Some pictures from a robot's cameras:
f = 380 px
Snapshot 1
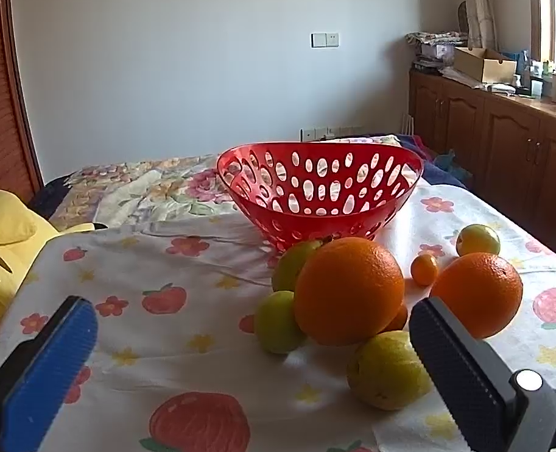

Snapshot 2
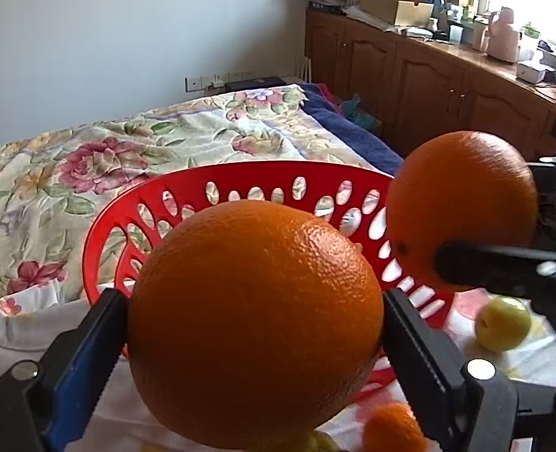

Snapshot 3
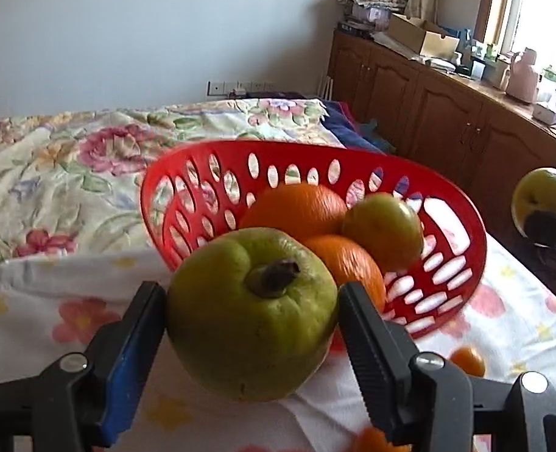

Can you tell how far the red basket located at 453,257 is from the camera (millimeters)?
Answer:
Roughly 262 millimetres
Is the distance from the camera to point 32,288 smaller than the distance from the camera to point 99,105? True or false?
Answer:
True
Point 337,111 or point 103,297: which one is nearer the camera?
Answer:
Point 103,297
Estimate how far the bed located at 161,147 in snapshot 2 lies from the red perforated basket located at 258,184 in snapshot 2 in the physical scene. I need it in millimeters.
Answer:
Roughly 797 millimetres
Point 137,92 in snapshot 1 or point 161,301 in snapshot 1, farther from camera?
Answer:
Point 137,92 in snapshot 1
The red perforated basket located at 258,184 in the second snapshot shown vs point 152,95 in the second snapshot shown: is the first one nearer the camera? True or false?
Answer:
True
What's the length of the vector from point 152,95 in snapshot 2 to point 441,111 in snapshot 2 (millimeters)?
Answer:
Roughly 1475 millimetres
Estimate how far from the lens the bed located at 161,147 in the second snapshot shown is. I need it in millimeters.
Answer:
Roughly 1041 millimetres
